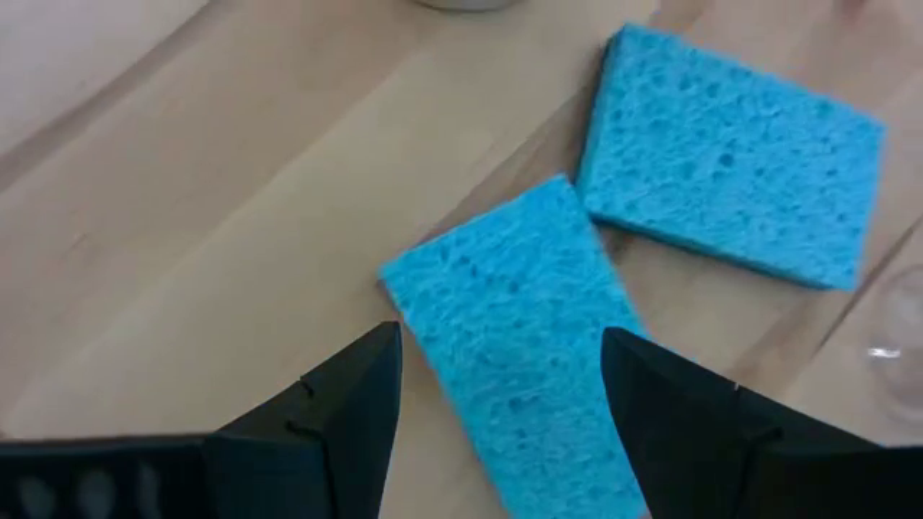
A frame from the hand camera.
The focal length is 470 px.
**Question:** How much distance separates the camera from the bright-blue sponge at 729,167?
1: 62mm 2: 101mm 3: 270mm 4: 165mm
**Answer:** 4

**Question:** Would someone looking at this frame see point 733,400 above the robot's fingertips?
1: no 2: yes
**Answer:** 1

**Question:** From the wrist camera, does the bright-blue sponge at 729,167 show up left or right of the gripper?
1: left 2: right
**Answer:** 2

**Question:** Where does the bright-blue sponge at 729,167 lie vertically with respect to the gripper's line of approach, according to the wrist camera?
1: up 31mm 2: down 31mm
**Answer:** 1

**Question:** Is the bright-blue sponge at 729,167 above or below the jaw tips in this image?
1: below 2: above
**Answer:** 2

